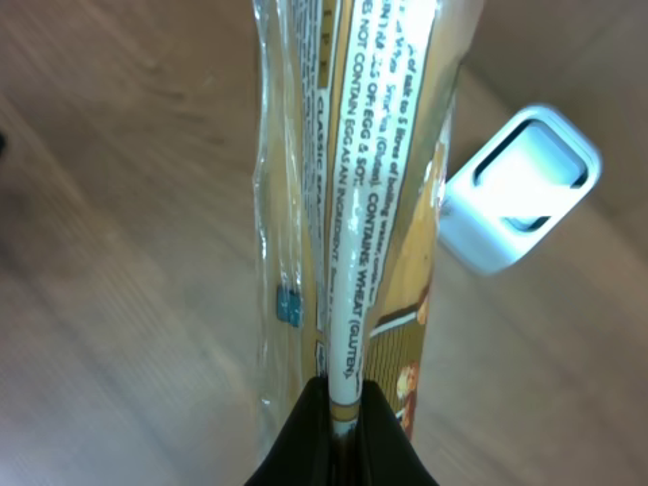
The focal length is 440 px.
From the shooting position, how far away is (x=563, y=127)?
34.8cm

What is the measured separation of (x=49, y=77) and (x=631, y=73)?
50.5cm

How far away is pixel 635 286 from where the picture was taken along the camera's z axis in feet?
1.38

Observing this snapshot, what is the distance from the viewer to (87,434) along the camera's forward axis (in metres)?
0.34

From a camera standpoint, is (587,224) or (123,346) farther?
(587,224)

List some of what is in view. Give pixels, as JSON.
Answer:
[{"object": "dark window", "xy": [524, 189]}]

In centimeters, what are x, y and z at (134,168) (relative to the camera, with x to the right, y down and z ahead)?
(-16.5, -6.6, 39.2)

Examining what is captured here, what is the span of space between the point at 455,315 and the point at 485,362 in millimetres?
49

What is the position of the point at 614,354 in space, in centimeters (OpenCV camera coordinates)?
(27.8, 10.6, 39.9)

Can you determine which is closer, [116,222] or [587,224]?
[116,222]

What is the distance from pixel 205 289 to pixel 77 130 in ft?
0.60

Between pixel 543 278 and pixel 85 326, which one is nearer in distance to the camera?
pixel 85 326

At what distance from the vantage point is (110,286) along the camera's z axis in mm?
364

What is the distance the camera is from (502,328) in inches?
15.47

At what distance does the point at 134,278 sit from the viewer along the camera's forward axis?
368mm

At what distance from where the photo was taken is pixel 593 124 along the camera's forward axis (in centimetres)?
40.3

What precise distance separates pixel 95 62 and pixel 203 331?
268 mm

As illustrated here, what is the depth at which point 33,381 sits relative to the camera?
341mm
